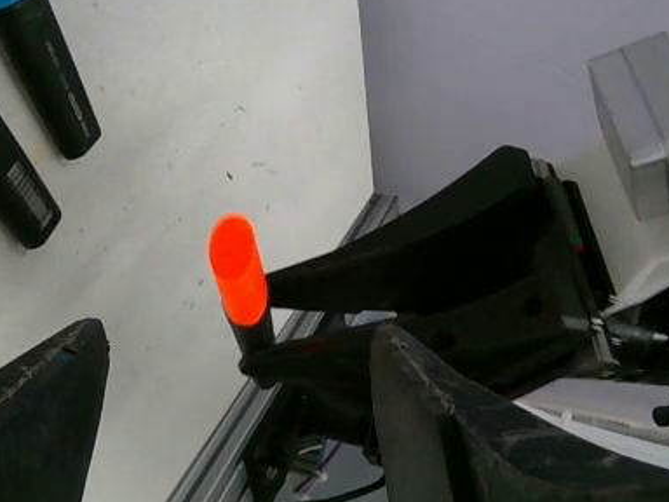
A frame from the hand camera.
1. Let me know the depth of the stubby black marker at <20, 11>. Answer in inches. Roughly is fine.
10 in
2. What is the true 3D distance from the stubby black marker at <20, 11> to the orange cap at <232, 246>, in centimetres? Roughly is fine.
13 cm
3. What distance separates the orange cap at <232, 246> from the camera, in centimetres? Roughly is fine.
23 cm
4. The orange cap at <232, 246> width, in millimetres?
16 mm
